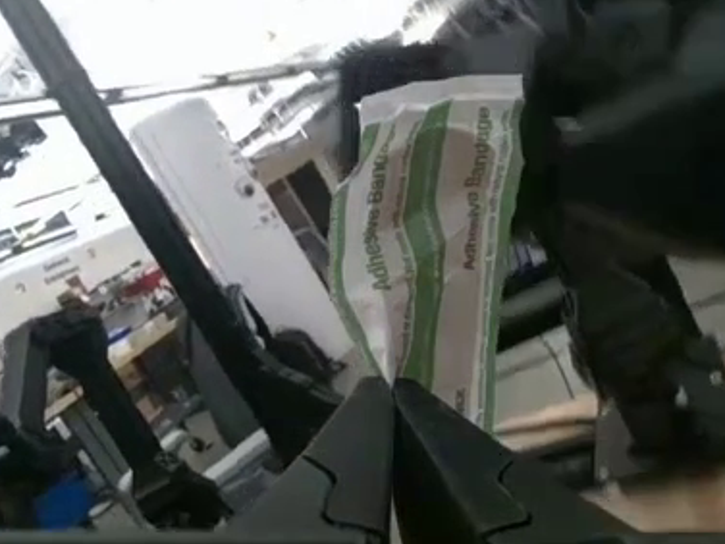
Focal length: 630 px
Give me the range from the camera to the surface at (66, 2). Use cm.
about 327.0 cm
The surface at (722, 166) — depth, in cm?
about 14.6 cm
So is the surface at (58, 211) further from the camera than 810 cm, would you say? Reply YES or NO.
NO
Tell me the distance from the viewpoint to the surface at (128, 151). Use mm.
about 623 mm
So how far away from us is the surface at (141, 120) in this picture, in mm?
about 3497 mm
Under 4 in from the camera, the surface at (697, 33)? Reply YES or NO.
NO
